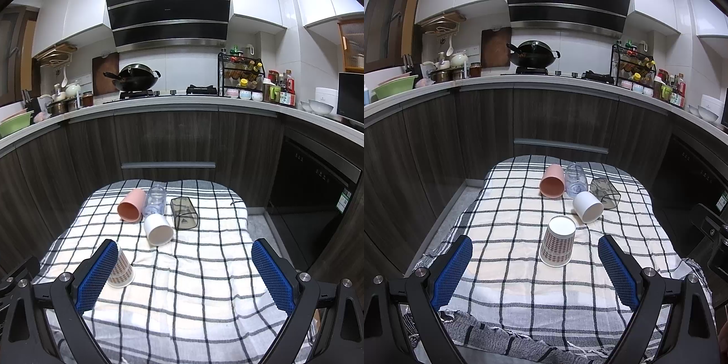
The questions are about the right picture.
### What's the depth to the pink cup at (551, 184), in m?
roughly 0.513 m

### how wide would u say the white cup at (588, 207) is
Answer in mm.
roughly 86 mm

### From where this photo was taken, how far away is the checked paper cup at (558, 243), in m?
roughly 0.299 m

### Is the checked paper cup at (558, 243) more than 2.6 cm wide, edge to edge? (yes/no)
yes

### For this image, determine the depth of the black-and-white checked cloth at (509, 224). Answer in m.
roughly 0.422 m

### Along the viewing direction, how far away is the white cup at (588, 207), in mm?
roughly 402 mm

